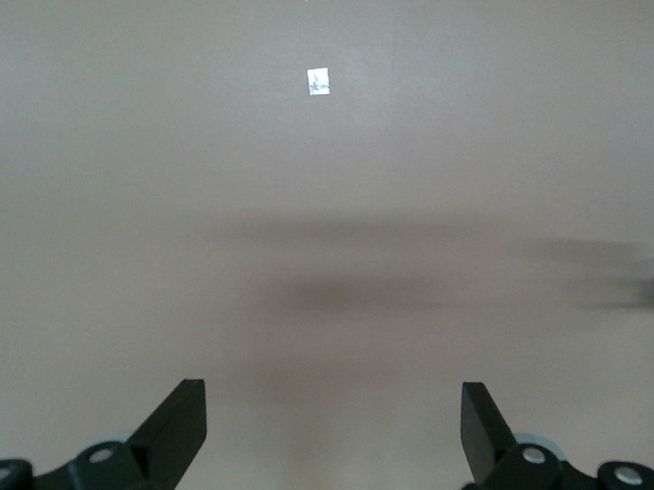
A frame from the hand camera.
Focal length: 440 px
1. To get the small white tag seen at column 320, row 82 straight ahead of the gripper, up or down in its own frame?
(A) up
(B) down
A
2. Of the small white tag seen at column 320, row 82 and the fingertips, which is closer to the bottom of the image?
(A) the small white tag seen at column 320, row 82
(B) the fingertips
B
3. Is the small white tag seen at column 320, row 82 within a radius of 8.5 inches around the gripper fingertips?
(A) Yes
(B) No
B
